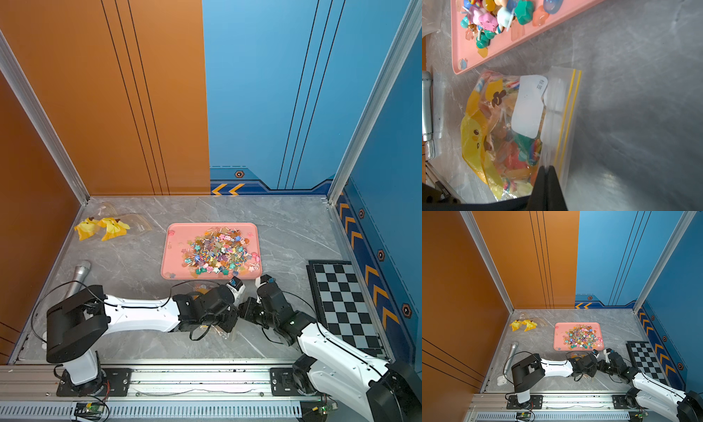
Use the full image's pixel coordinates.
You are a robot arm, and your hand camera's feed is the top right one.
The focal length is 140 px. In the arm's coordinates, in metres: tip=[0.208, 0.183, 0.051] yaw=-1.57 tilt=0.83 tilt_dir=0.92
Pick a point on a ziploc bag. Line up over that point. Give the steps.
Ziploc bag: at (525, 108)
Where the gripper would land: (576, 155)
Offset right in the picture ≈ -0.043 m
Offset up in the picture ≈ 0.039 m
Picture right, in the arm's axes = (cos(yaw), sin(yaw)) = (cos(-1.57), sin(-1.57)) = (0.001, -1.000)
Picture up, in the arm's axes = (-sin(yaw), cos(yaw)) = (1.000, 0.001)
Move = offset right × picture right + offset up × picture up = -0.043 × (0.001, -1.000) + 0.039 × (1.000, 0.001) = (0.039, 0.043) m
Target = tip + move = (0.208, 0.183) + (0.039, 0.043) = (0.247, 0.226) m
Distance to move = √(0.039² + 0.043²) = 0.058 m
Already lined up (within 0.02 m)? 0.058 ≥ 0.02, so no
